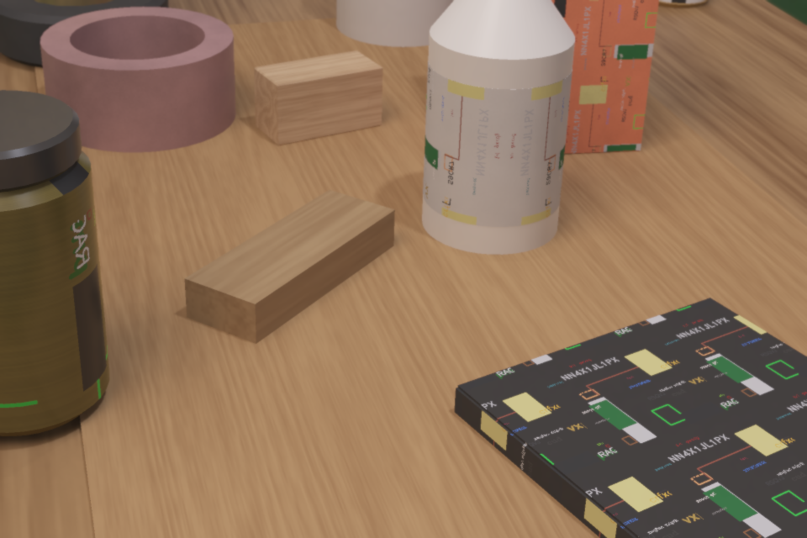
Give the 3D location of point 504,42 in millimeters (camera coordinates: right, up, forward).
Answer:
(45, 102, 607)

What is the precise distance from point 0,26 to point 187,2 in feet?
0.554

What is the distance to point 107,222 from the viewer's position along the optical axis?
67.2 centimetres

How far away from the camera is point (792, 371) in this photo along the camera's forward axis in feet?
1.794

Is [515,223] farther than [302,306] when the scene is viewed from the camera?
Yes

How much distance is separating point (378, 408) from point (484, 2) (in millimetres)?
196

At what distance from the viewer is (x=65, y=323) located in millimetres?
497

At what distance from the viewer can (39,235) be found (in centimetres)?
47.4

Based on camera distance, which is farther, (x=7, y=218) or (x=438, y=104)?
(x=438, y=104)

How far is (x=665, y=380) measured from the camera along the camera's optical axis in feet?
1.768

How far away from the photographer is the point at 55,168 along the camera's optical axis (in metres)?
0.473

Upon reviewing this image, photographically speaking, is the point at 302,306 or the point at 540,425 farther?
the point at 302,306

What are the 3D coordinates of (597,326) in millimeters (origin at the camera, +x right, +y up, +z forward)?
(86, -25, 598)

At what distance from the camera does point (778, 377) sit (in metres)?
0.543

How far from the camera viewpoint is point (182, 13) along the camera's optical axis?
2.652 ft

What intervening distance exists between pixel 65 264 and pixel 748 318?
0.994ft

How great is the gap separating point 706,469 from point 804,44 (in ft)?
1.768
